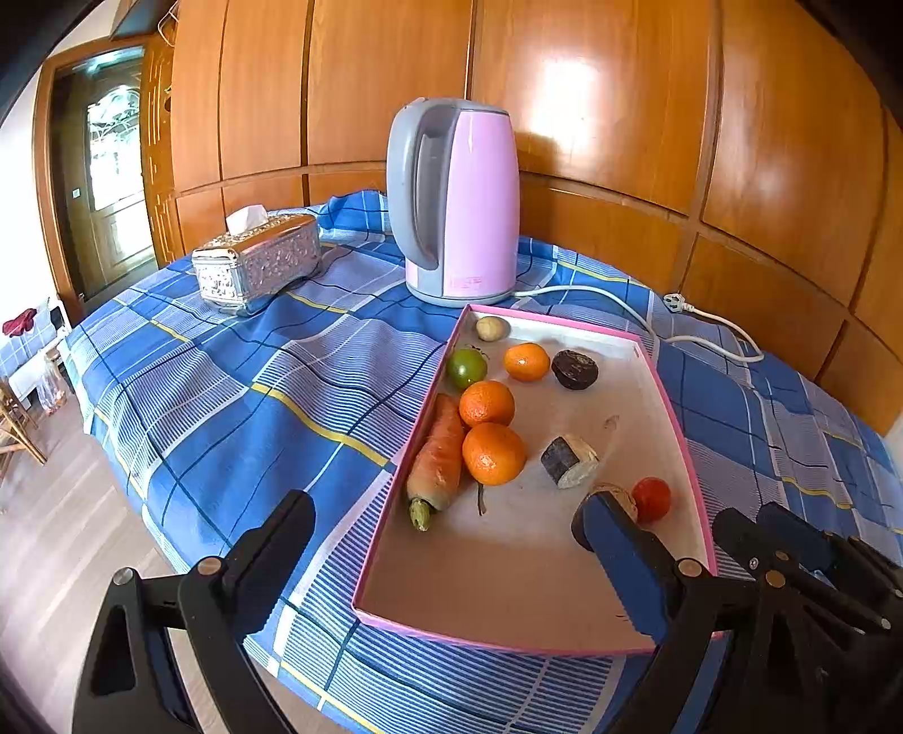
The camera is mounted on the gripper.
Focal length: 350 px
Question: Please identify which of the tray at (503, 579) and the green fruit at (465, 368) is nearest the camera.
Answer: The tray.

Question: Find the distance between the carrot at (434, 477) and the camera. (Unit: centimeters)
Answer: 17.8 centimeters.

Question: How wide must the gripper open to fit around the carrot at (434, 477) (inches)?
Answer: 1.0 inches.

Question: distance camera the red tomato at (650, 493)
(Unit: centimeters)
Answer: 18.4 centimeters.

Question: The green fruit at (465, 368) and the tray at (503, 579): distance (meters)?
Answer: 0.158 meters.

